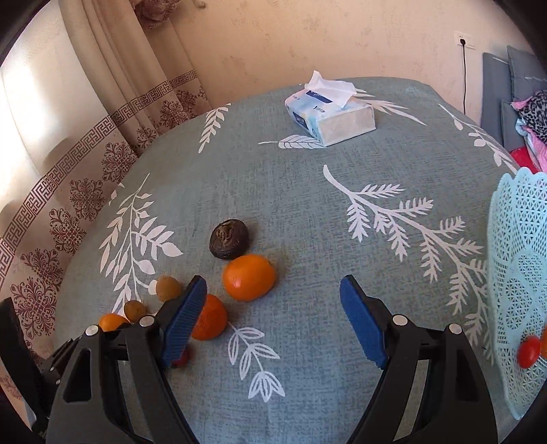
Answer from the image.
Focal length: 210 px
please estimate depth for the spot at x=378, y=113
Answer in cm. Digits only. 27.9
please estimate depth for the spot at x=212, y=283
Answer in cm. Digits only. 18.8
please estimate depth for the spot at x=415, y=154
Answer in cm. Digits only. 20.6
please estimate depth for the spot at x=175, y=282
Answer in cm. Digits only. 18.2
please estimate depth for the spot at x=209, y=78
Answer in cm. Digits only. 85.3
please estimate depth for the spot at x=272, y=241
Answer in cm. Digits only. 19.7
